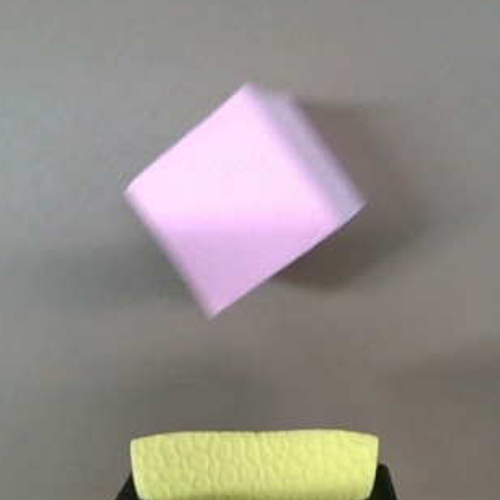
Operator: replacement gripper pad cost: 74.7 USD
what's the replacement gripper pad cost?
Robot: It costs 74.7 USD.
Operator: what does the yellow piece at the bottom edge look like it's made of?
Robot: It looks like a soft rubber or silicone with a bumpy, cell-like texture.
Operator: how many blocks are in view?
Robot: There is one block.
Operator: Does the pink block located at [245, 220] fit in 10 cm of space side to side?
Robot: Yes.
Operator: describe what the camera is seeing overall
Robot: A pink block sits tilted at an angle against a plain grey surface, a bit blurred. At the bottom edge there's a yellow textured pad with black parts at either side, probably the gripper's. Soft shadows fall across the grey.
